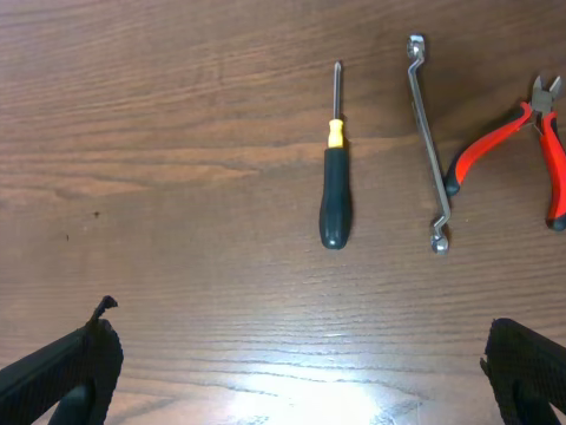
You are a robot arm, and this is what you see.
Suppose this photo were printed on window glass so it reads correctly from indoors. Seen from outdoors, is the wrench at (416,45) to the left or right of the red-handled pliers at (537,108)?
Answer:
right
Where should a robot be, left or right of the red-handled pliers at (537,108), to push it away from the side edge of the picture it's nearest?
Answer:
right
Which side should I shove the wrench at (416,45) from, left or right, so it slides out of the frame across the closer side edge?
Answer:
left
Viewed upside down, would the red-handled pliers at (537,108) look higher in the photo than the screwdriver at (335,213)?
Answer:
no
